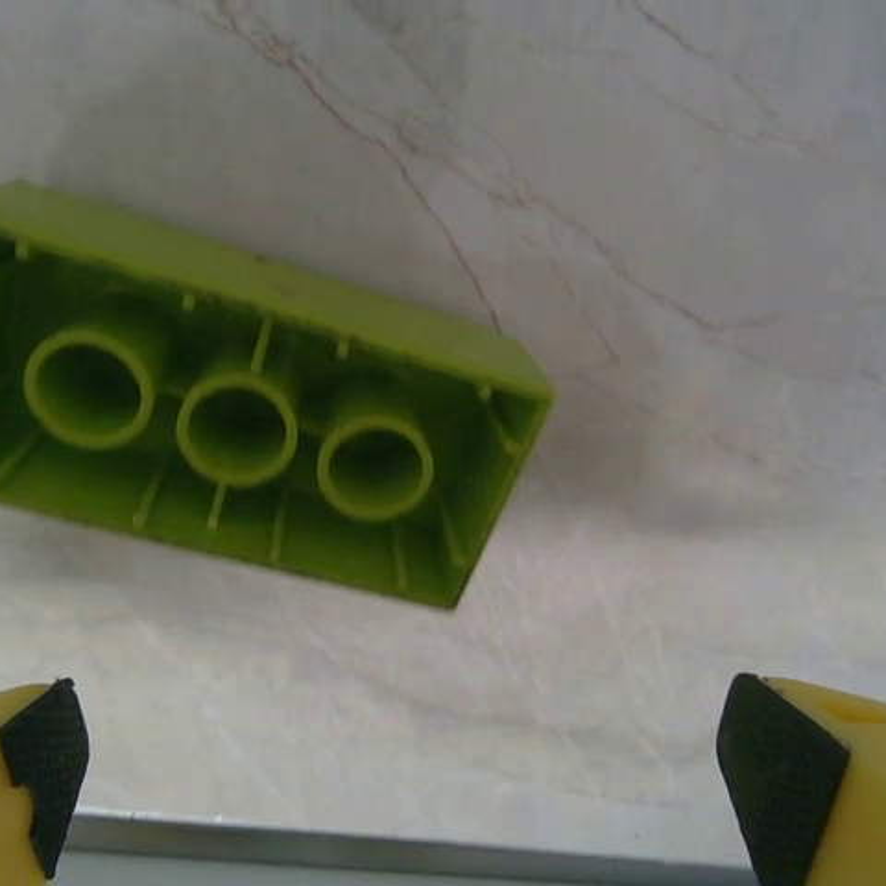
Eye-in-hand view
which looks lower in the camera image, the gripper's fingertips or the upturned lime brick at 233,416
The gripper's fingertips
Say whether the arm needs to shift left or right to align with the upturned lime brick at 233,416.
Left
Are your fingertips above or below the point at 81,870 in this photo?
Above
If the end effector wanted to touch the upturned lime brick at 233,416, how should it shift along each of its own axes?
Left: 0.021 m, then up: 0.036 m, then forward: 0.014 m
